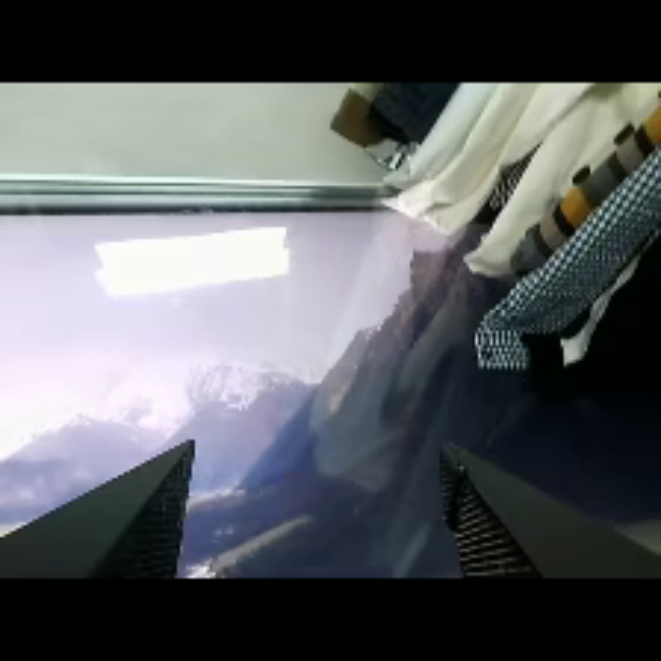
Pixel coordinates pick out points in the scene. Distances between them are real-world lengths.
Operator: how far away is the spot at pixel [143, 323] from the spot at pixel [281, 526]
A rough figure will do.
Robot: About 26 centimetres.
Operator: Of the spot at pixel [529, 249] and the spot at pixel [143, 323], which lies nearer to the camera?
Robot: Looks like the spot at pixel [143, 323].
Operator: What is the depth value of the spot at pixel [485, 423]? A rough figure will do.
Robot: Roughly 84 centimetres from the viewpoint.
Operator: Relative to the spot at pixel [281, 526], how far back does the spot at pixel [390, 172] sit? A rough figure will do.
Robot: The spot at pixel [390, 172] is 55 centimetres farther back.
Operator: How far is the spot at pixel [538, 447] from me, looking through this camera? A rough figure will do.
Robot: I'd estimate 85 centimetres.
Operator: Give the depth of the spot at pixel [529, 438] relative to the camera. A rough figure will do.
Robot: Estimated at 85 centimetres.
